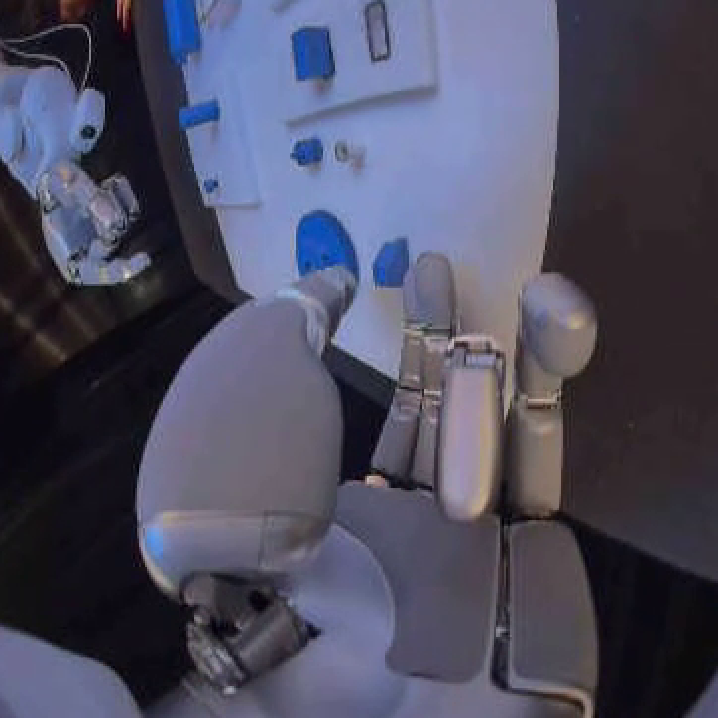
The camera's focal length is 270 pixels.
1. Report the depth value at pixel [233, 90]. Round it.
17 cm.
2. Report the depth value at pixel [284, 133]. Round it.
16 cm.
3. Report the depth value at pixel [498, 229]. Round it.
11 cm.
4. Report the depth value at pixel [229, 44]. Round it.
15 cm.
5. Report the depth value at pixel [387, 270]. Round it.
13 cm.
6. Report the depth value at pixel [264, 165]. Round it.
19 cm.
